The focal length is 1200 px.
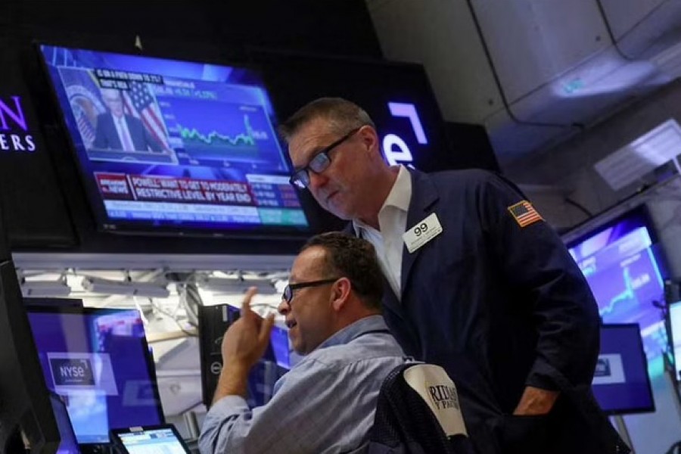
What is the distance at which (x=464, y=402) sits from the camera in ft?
8.13

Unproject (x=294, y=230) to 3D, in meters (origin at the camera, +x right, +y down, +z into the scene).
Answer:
(-0.20, 0.01, 5.29)

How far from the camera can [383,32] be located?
705cm

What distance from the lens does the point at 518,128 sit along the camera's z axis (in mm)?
6574

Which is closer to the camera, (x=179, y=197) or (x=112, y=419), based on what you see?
(x=112, y=419)

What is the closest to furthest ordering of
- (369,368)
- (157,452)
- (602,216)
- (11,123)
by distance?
(369,368)
(157,452)
(11,123)
(602,216)

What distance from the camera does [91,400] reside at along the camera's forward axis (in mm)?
3100

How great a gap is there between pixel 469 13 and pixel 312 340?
454 cm

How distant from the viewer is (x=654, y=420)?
6016 mm

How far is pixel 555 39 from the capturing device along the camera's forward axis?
6148 millimetres

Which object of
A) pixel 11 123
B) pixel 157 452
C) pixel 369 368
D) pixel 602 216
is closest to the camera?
pixel 369 368

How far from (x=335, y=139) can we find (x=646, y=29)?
345 centimetres

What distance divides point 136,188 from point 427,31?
8.68ft

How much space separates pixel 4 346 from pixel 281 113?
4.19 metres

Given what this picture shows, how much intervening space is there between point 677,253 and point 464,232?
386 cm

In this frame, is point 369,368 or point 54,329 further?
point 54,329

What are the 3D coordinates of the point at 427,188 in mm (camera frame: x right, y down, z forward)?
(199, -89, 2734)

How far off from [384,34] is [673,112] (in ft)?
5.68

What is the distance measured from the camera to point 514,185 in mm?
2775

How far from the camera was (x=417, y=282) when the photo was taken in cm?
263

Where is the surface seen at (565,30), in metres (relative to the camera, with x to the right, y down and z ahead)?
(1.14, -1.00, 6.10)

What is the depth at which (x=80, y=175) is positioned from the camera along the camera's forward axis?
475 centimetres
